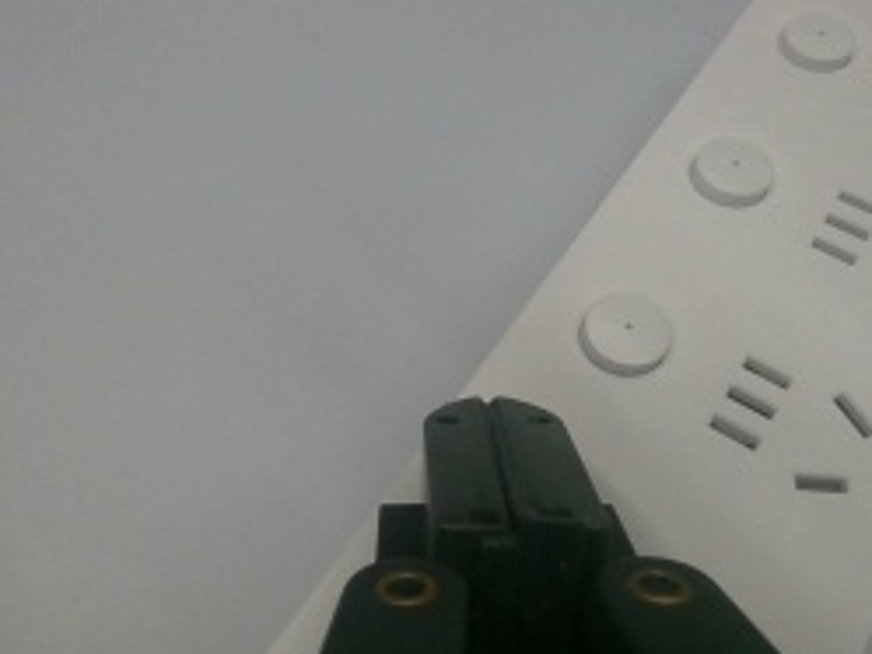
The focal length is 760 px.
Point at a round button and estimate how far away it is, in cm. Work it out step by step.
Position in the image: (625, 337)
Opposite edges: (595, 304), (657, 366)
Span in the image = sqrt((657 - 595)**2 + (366 - 304)**2) = 88 px
Real span ~ 1.4 cm
Distance = focal length * real span / span in the image = 760 * 1.4 / 88 = 12.1 cm
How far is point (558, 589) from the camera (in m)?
0.074
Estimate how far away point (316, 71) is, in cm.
19.5
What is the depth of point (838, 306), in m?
0.126
